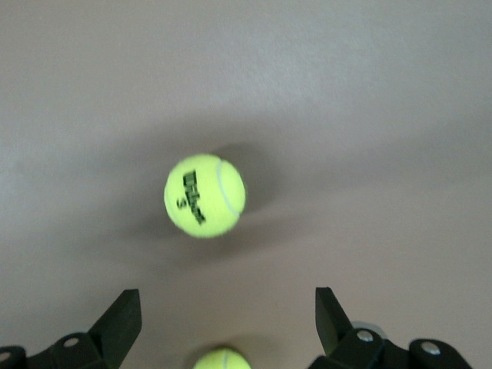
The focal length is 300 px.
Does the yellow-green tennis ball at pixel x=204, y=190 appear on the left or right relative to the tool tip?
left
Along the gripper's axis, how far is the yellow-green tennis ball at pixel x=204, y=190 ahead of the jaws? [cm]
8.0cm
